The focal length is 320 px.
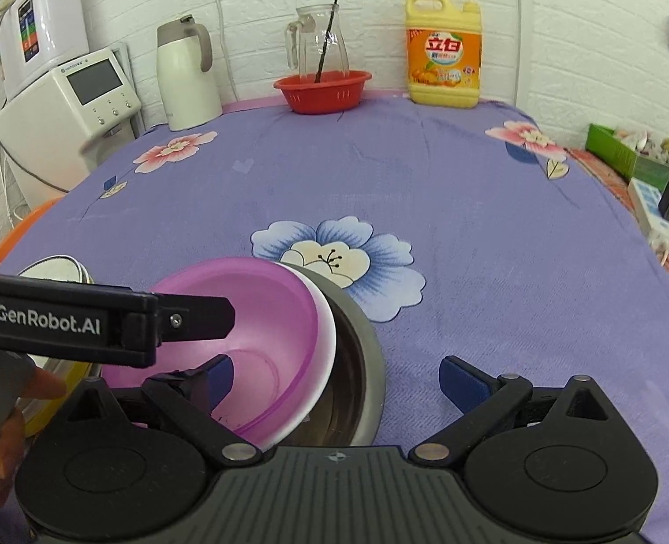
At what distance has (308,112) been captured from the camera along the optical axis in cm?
54.4

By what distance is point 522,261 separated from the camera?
21.9 centimetres

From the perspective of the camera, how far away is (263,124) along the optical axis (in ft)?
1.749

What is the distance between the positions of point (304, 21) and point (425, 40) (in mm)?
219

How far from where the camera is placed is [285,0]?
52.4 cm

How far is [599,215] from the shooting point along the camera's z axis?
0.254 meters

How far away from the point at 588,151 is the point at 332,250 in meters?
0.795

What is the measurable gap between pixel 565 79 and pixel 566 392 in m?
0.816

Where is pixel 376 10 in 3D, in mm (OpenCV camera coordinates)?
(85, -546, 524)

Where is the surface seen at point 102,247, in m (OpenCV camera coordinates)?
(-0.254, -0.027, 0.295)

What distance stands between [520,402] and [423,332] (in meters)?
0.112

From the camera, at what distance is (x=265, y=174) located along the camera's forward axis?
36.4 cm

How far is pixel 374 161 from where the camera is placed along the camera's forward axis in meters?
0.361

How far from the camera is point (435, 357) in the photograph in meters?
0.171

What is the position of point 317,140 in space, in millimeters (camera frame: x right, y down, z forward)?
(-24, -185, 435)

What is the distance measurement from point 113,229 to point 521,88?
811 millimetres

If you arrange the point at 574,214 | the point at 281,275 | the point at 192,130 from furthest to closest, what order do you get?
the point at 192,130 > the point at 574,214 > the point at 281,275

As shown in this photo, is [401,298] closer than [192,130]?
Yes

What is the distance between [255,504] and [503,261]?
0.752 feet

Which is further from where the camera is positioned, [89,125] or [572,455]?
[89,125]

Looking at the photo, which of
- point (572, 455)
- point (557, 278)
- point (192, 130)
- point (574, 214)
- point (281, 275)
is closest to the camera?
point (572, 455)

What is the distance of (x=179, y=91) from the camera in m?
0.559

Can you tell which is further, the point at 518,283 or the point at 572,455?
the point at 518,283
